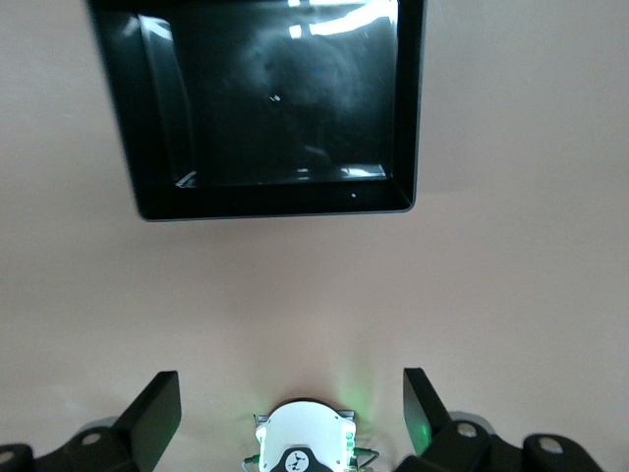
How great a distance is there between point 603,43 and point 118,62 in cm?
54.5

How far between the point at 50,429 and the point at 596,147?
1060 mm

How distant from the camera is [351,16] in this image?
0.43 m

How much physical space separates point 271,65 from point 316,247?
0.825 ft

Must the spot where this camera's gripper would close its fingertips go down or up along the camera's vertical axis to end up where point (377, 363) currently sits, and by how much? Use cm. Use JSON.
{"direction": "down", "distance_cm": 15.7}

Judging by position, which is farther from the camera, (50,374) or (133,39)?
(50,374)

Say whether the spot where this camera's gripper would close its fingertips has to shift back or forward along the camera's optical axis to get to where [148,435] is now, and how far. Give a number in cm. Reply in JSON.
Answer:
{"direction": "back", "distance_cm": 4.2}

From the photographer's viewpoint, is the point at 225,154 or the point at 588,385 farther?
the point at 588,385

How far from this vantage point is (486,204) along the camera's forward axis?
52.4 cm

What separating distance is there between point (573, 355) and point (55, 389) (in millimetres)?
929

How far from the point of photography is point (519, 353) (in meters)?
0.63

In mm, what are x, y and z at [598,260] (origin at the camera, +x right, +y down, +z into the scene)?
(413, 33, 554)

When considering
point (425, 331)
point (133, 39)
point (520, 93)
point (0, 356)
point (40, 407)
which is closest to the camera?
point (133, 39)

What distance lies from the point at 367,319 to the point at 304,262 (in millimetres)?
144

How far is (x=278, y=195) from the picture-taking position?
497mm

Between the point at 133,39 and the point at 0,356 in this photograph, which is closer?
the point at 133,39

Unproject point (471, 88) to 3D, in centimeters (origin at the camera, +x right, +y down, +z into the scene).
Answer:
(18.8, -18.3, 46.1)

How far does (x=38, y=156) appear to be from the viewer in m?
0.52

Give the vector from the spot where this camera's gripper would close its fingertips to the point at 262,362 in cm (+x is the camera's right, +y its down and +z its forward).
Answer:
(-8.3, 15.7, 49.7)

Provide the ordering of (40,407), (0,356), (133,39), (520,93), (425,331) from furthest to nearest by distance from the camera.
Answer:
(40,407) > (0,356) > (425,331) > (520,93) > (133,39)

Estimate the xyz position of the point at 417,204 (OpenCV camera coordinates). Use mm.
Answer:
(139, -46, 528)

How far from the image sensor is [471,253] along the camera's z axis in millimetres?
557

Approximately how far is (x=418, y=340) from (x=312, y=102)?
1.350 ft

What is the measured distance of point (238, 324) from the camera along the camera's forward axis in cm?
62.7

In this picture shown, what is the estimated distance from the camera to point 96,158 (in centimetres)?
51.7

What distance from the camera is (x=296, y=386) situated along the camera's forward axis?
68.4 centimetres

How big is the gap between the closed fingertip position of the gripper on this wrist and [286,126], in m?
0.38
